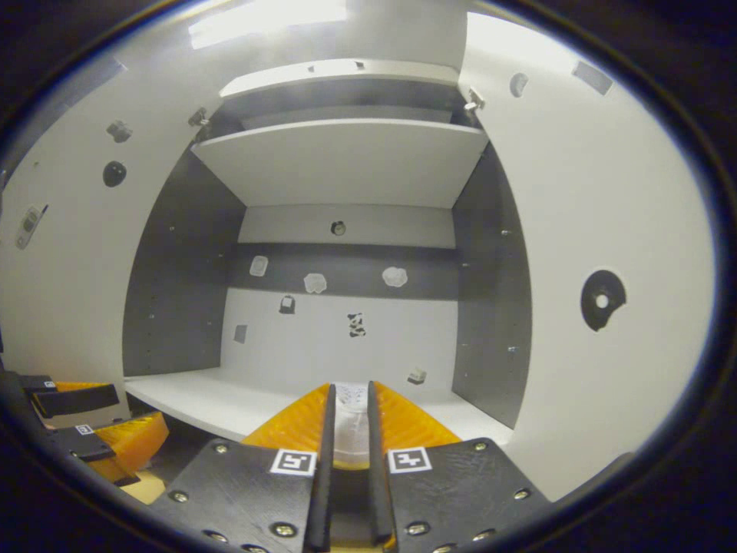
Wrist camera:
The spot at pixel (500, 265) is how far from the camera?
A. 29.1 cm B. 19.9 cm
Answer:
A. 29.1 cm
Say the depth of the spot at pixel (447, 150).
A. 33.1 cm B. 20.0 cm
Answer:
A. 33.1 cm
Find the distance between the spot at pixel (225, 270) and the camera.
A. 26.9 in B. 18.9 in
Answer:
B. 18.9 in
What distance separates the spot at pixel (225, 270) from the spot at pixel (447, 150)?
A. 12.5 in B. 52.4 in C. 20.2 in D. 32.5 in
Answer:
C. 20.2 in
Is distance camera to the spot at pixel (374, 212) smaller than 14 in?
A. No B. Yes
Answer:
A. No
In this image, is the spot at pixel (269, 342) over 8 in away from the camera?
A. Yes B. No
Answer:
A. Yes
